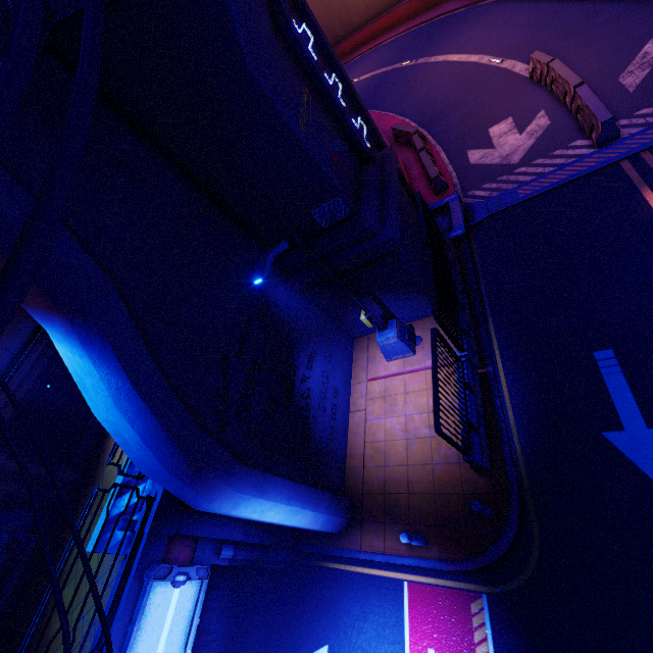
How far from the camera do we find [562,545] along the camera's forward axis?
6488mm

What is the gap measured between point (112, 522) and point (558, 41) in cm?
2427

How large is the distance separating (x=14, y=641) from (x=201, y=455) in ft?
27.0

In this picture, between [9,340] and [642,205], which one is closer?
[642,205]

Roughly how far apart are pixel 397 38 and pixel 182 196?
32498 mm

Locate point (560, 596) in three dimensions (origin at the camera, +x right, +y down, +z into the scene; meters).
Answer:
(4.42, 5.09, 6.16)

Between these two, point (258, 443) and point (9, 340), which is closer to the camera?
point (258, 443)

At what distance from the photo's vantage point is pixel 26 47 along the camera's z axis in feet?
8.57

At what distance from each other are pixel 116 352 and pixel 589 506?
937 centimetres

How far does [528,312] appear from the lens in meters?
9.30

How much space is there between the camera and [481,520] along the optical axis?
7328 millimetres

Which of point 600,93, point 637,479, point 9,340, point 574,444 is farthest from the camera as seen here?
point 600,93

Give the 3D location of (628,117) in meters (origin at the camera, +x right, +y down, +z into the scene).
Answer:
(9.79, -6.78, 10.60)

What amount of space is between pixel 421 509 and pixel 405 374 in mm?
3805

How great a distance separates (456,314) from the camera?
917cm

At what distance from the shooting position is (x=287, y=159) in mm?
7531

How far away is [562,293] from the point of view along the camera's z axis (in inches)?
354

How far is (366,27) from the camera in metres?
32.3

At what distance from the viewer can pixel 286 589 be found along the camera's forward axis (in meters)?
9.43

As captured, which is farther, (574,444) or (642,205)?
(642,205)

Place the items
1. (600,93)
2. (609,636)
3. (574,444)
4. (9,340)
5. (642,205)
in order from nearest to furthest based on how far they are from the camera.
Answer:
(609,636) → (574,444) → (642,205) → (9,340) → (600,93)

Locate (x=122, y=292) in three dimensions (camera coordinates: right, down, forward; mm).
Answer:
(-3794, -637, 6086)

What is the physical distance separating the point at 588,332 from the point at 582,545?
4.75 meters
